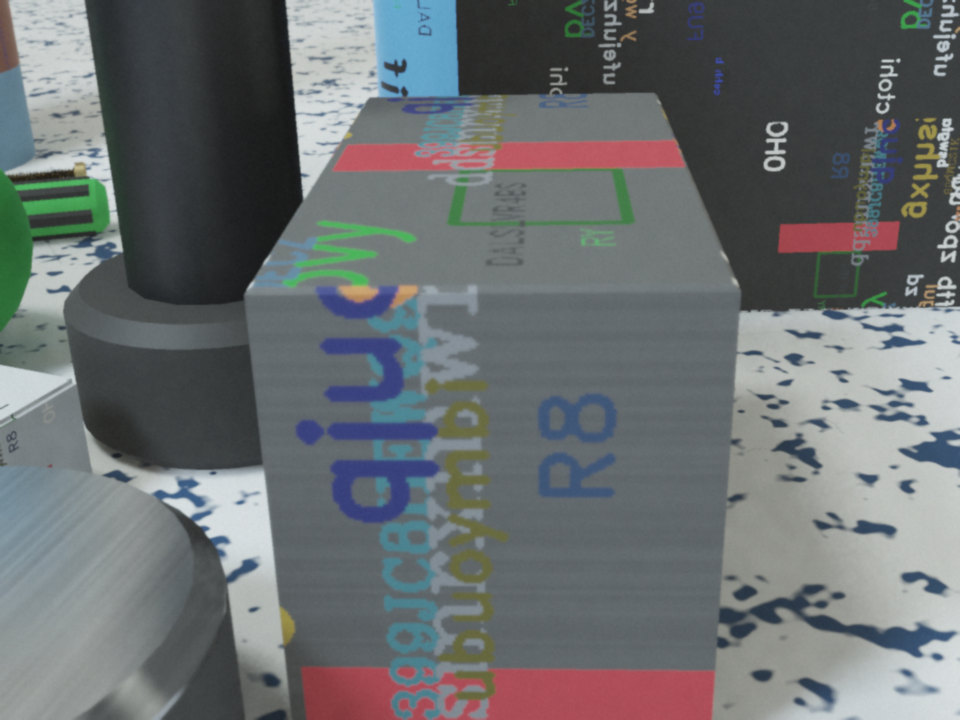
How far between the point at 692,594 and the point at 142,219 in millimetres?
150

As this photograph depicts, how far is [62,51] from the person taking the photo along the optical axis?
790 mm

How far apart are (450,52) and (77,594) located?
0.258 m

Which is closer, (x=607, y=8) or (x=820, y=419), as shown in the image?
(x=820, y=419)

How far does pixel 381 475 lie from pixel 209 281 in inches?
4.40

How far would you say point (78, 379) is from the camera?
0.893 ft

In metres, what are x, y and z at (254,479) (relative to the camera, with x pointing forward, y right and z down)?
(0.262, -0.049, 0.026)

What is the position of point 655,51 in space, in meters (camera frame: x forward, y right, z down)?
(0.313, 0.046, -0.080)

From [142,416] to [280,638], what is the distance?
0.072 meters

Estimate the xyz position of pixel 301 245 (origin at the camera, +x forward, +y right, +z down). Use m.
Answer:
(0.169, -0.025, -0.016)

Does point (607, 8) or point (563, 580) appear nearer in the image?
point (563, 580)

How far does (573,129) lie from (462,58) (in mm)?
94

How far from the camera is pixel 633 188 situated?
19.1 centimetres

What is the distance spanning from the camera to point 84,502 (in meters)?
0.186

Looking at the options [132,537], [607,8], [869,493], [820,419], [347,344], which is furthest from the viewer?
[607,8]

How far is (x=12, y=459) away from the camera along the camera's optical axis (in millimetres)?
236

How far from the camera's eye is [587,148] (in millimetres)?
216

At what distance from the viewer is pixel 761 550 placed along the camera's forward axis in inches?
9.14

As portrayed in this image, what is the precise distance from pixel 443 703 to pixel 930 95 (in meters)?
0.223

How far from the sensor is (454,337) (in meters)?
0.155

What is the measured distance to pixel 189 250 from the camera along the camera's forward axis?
0.846 feet

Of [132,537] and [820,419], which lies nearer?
[132,537]

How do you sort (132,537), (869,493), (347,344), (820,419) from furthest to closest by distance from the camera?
(820,419), (869,493), (132,537), (347,344)
